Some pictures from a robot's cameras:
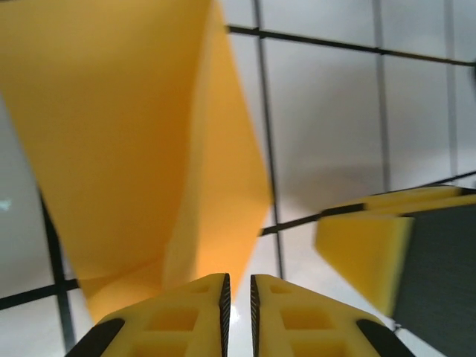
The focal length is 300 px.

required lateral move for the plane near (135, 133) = Left.
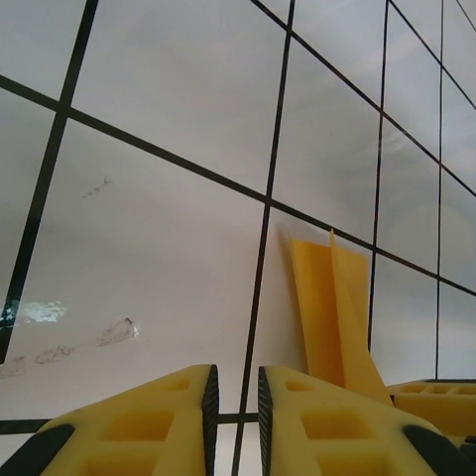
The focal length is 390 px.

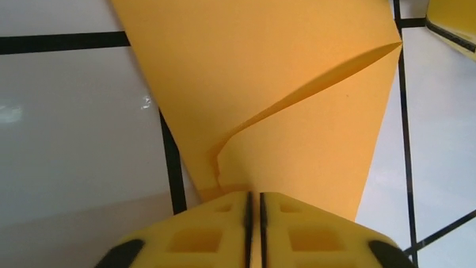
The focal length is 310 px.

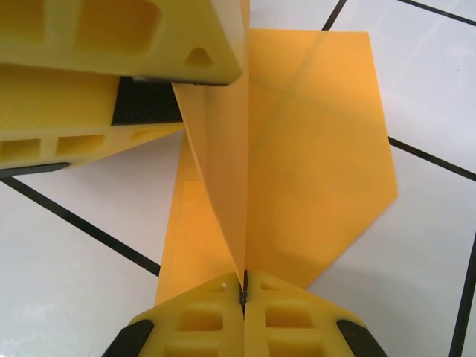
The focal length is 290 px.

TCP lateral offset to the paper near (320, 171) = Right: 3.4 cm.
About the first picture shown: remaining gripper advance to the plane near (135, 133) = 4.4 cm.
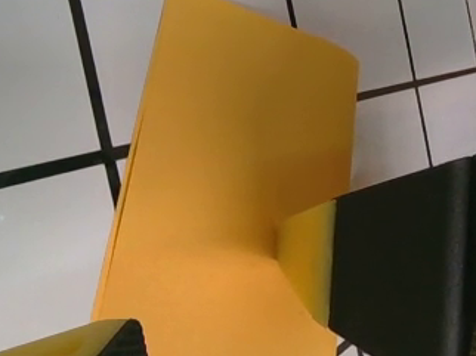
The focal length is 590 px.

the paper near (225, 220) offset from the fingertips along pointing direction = 9.7 cm.
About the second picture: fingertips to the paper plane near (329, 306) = 13.1 cm.
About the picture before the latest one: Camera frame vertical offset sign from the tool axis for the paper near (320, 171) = Up.
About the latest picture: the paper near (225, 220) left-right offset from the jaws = Left: 2.8 cm.
